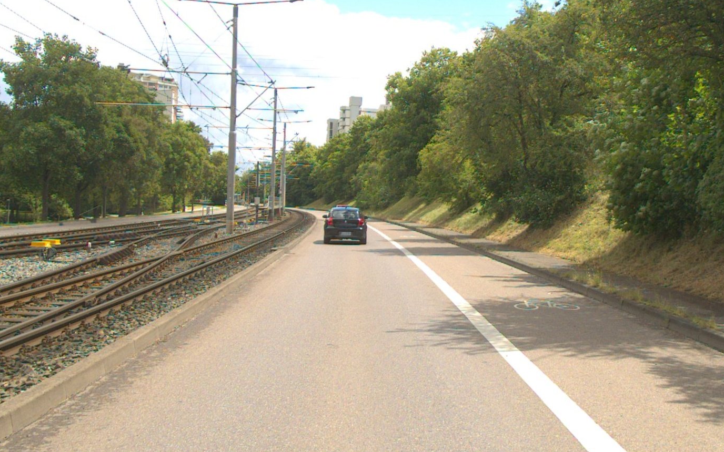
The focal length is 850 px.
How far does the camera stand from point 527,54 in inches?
1167

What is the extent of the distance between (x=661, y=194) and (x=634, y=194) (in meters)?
0.96

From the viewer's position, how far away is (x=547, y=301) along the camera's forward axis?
1397 cm

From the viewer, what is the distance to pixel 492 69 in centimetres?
3016

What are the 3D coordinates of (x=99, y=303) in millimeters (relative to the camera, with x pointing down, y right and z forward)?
(1106, -3937, 12925)

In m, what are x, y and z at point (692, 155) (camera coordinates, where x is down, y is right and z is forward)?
(-1.24, 6.11, 15.45)

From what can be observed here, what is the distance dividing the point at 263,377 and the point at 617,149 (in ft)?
41.7

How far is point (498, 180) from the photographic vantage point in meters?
38.9

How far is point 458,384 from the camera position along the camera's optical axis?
24.5 ft

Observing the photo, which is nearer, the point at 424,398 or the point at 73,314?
the point at 424,398

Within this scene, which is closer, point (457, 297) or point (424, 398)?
point (424, 398)

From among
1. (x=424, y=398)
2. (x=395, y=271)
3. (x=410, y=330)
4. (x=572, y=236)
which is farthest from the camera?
(x=572, y=236)

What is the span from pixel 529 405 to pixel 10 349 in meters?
5.05

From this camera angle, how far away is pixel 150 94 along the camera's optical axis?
7256cm

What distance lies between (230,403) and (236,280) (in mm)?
9005

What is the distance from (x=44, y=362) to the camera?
8192 millimetres

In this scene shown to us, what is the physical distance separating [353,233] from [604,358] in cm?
2433

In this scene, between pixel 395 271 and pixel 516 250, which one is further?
pixel 516 250

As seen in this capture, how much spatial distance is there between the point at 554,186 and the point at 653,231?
1121 cm

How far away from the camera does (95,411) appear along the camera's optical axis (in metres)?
6.46

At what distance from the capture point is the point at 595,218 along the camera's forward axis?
25.9m

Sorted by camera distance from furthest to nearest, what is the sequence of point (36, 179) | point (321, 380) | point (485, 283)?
point (36, 179), point (485, 283), point (321, 380)

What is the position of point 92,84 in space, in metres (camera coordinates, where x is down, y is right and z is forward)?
(-8.15, -16.20, 51.61)
